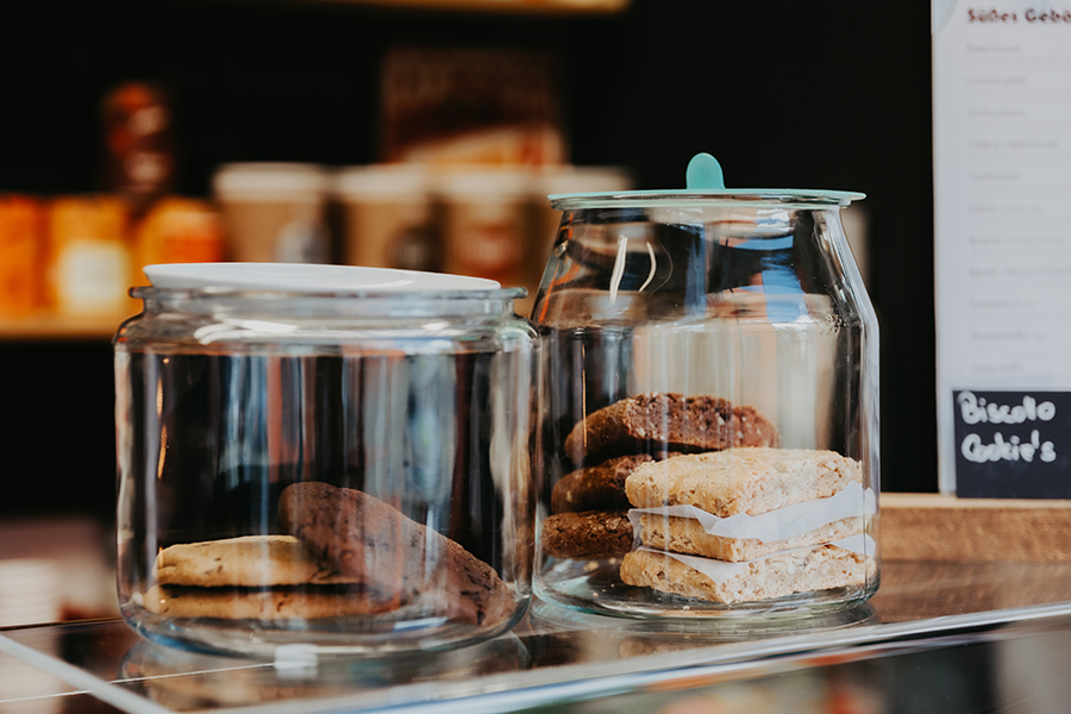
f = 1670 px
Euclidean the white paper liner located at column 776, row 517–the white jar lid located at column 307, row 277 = 252 mm
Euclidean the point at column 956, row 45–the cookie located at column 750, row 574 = 443 mm
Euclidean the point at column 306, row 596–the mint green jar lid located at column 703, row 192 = 281 mm
